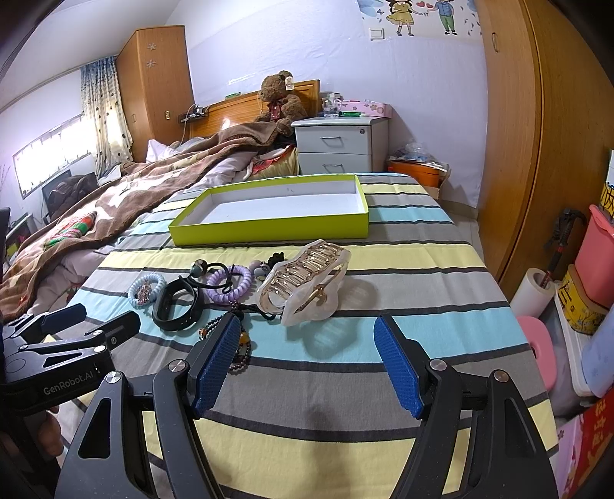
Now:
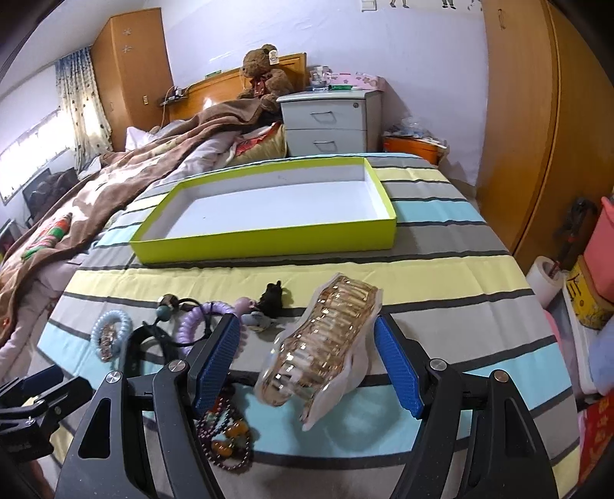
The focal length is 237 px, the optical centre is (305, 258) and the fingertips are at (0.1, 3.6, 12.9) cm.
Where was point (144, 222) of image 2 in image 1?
[176, 218]
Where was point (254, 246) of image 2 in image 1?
[265, 232]
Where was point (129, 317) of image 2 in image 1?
[164, 278]
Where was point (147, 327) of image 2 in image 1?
[182, 279]
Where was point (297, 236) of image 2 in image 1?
[296, 225]
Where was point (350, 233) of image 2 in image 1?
[335, 225]
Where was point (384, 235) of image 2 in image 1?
[360, 226]
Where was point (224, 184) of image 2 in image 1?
[243, 193]
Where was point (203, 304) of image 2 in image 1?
[226, 266]
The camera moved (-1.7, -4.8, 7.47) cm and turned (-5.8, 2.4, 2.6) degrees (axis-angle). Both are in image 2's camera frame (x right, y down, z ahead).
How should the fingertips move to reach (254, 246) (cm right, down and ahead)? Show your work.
Same point in image 1: (265, 232)
Lens distortion: small
Corrected for the turn = (265, 232) rotated by (5.8, -2.4, -2.6) degrees = (252, 209)
Parallax in y = 209 - 246 = -37 px
Pixels from centre = 209 - 258 = -49 px
Depth = (focal length · move down - pixels from centre · move ahead) / parallax = (237 · (-4.8) - (-49) · 7.47) / (-37) = (-1137.6 - (-366.03)) / (-37) = -771.57 / (-37) = 20.9 cm
Right of the camera = (x - centre x) · depth / focal length = (254 - 305) · 20.9 / 237 = -4.5 cm
Down from the camera = (y - centre y) · depth / focal length = (246 - 258) · 20.9 / 237 = -1.1 cm
Offset = (right, down, depth) - fingertips = (-4.5, -1.1, 20.9) - (0.1, 3.6, 12.9) = (-4.6, -4.7, 8.0) cm
If I closed now, would that point be between the fingertips? no
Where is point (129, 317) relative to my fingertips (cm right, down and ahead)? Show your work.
Same point in image 1: (164, 278)
Lens distortion: too large to triangulate
Depth by eye ≈ 17.4 cm
Right of the camera ≈ -16.8 cm
Down from the camera ≈ 5.6 cm
Offset = (right, down, depth) - fingertips = (-16.8, 5.6, 17.4) - (0.1, 3.6, 12.9) = (-16.9, 2.0, 4.5) cm
If I closed now, would that point be between the fingertips? no
